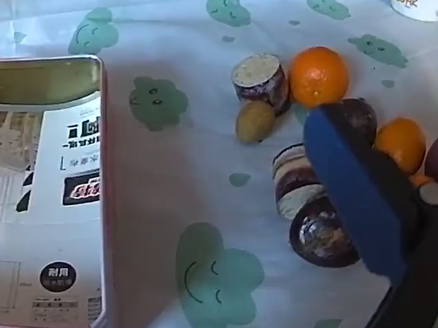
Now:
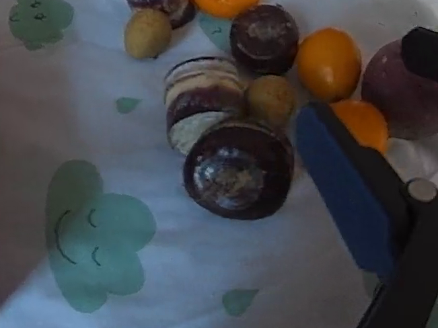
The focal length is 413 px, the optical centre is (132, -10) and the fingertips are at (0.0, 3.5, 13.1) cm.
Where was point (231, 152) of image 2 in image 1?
[330, 215]
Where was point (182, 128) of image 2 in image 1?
[290, 198]
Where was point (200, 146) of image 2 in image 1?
[305, 211]
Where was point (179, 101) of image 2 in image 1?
[288, 177]
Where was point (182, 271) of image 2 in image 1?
[284, 307]
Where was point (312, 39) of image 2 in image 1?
[387, 127]
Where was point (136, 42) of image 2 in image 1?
[246, 128]
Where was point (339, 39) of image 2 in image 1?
[408, 126]
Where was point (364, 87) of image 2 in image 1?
[426, 165]
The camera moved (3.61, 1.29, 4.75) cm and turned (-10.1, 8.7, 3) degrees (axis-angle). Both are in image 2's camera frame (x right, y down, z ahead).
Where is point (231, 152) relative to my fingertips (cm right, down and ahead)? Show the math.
In image 1: (330, 215)
Lens distortion: too large to triangulate
Depth by eye ~ 13.7 cm
Right of the camera ~ 3.6 cm
Down from the camera ~ 5.8 cm
Offset = (right, down, depth) - fingertips = (3.6, 5.8, 13.7) - (0.0, 3.5, 13.1) = (3.6, 2.3, 0.6) cm
Would the fingertips close on that exact spot? no
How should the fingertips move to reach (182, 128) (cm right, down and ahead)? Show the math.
In image 1: (290, 198)
Lens distortion: too large to triangulate
Depth by eye ~ 16.2 cm
Right of the camera ~ 2.1 cm
Down from the camera ~ 5.7 cm
Offset = (right, down, depth) - fingertips = (2.1, 5.7, 16.2) - (0.0, 3.5, 13.1) = (2.1, 2.2, 3.1) cm
Would the fingertips close on that exact spot? no
